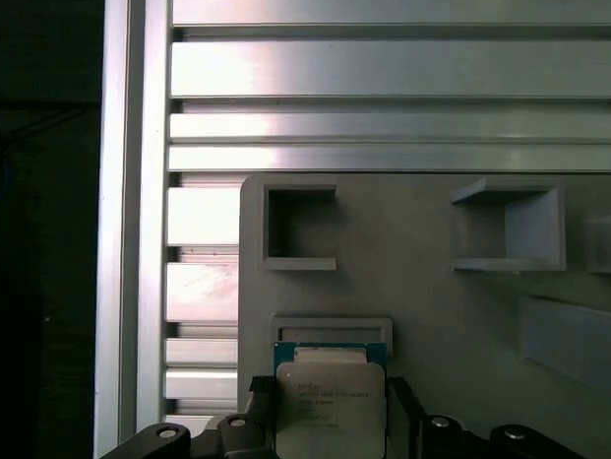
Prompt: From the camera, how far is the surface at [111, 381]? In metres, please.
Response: 0.203 metres

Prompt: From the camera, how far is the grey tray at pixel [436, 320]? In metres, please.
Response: 0.196 metres

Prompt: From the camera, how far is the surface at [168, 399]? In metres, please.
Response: 0.204 metres

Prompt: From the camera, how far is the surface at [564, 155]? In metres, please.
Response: 0.205 metres

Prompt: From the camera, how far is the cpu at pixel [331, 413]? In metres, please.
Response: 0.149 metres

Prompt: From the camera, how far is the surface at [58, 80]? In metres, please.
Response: 1.088 metres

